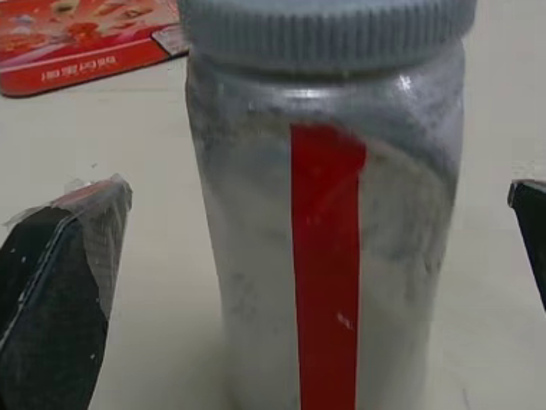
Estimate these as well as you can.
**Of the point at [290, 346] and the point at [360, 178], which has the smaller depth?**
Pretty sure it's the point at [360, 178].

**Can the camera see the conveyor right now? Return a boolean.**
False

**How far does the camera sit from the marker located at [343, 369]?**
I'd need a view that shows the marker, and this one doesn't.

